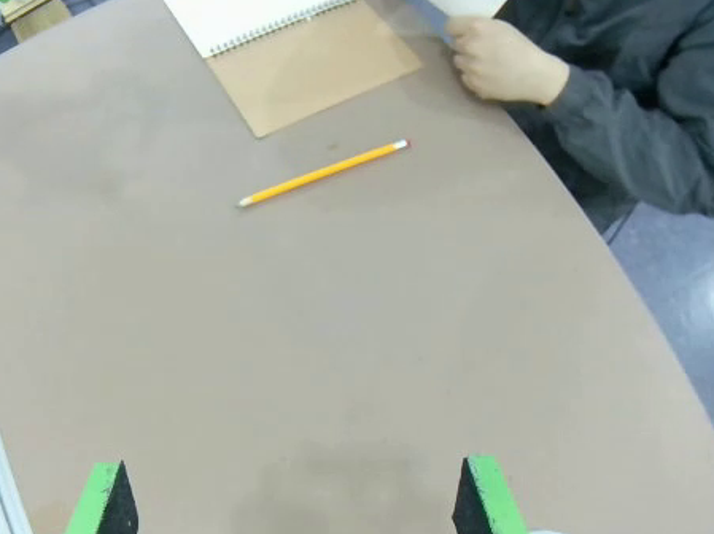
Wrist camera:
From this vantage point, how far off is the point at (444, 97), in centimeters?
around 60.4 cm
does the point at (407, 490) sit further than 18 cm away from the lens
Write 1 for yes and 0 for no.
1
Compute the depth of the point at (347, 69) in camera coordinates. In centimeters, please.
around 61.6 cm
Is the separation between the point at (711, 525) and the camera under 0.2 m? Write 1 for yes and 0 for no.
0
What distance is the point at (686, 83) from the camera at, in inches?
around 19.4 in
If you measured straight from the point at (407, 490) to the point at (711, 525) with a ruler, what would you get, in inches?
around 11.7 in
